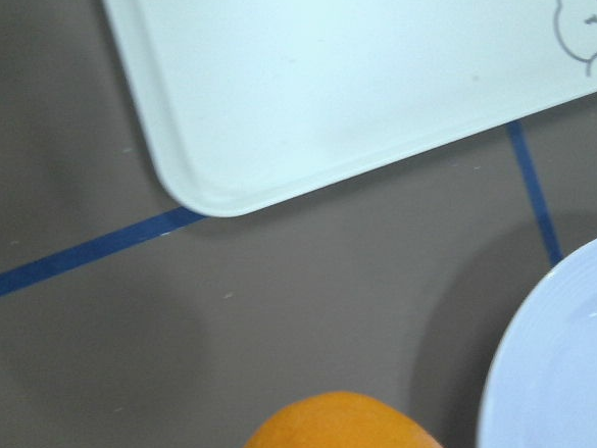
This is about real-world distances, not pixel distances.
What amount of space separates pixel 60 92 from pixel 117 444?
0.573 ft

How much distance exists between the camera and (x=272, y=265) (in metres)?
0.253

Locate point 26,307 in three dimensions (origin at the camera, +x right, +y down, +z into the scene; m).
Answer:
(-0.129, 0.040, 0.228)

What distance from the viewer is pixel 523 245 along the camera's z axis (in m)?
0.285

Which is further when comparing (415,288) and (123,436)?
(415,288)

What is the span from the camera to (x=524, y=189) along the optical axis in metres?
0.285

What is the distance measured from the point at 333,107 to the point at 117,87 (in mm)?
111

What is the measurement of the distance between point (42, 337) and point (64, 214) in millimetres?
60

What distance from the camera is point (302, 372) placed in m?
0.255

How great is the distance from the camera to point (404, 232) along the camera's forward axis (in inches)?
10.57

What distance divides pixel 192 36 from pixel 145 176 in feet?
0.246

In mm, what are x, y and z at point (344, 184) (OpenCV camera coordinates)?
(25, -22, 261)

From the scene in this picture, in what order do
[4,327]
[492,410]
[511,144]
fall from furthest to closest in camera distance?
[511,144]
[492,410]
[4,327]

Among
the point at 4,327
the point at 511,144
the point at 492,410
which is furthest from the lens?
the point at 511,144

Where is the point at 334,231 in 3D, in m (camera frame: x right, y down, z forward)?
(0.020, 0.004, 0.260)

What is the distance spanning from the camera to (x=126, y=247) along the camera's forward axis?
23.7cm

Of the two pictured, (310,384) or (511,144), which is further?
(511,144)

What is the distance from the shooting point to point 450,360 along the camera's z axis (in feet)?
0.895

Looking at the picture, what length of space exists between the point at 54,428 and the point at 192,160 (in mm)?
145

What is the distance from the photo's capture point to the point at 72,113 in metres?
0.233

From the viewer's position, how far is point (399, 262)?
0.267 meters

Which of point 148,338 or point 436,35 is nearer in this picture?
point 148,338

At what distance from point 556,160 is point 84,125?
27.1 centimetres
